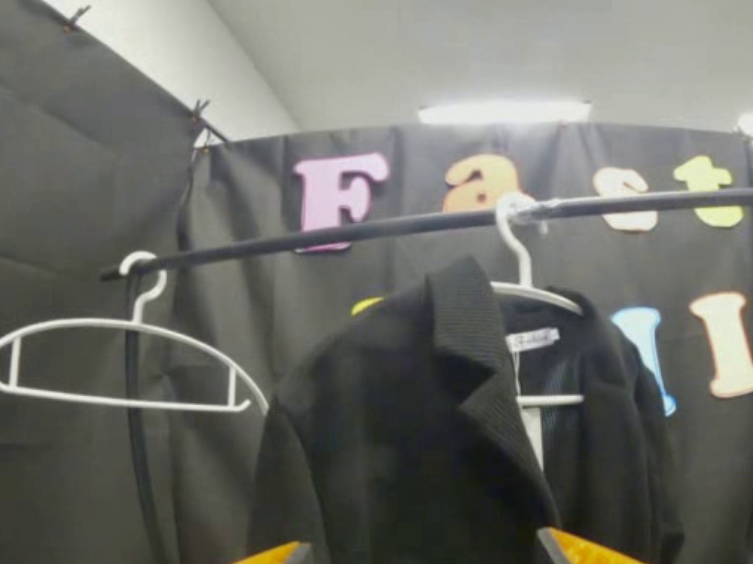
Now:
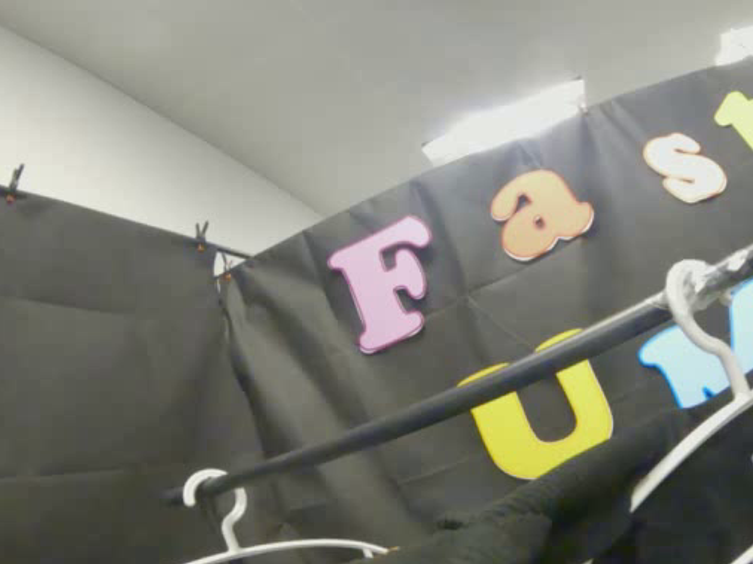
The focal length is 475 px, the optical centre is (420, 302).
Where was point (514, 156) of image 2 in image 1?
[486, 138]
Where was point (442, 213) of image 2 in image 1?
[405, 161]
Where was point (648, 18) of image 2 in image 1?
[680, 75]
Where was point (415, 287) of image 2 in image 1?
[357, 211]
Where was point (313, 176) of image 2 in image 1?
[311, 98]
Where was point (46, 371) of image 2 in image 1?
[32, 171]
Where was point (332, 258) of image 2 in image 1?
[299, 164]
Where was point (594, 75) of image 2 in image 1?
[597, 103]
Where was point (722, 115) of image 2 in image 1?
[682, 171]
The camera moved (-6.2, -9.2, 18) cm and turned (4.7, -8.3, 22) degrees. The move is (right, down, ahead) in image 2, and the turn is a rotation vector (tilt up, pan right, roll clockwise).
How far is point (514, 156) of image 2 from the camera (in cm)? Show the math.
Same point in image 1: (486, 138)
Lens distortion: too large to triangulate
Estimated depth ≈ 127.6 cm
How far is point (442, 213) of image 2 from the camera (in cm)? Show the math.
Same point in image 1: (405, 161)
Lens distortion: too large to triangulate
Estimated depth ≈ 128.3 cm
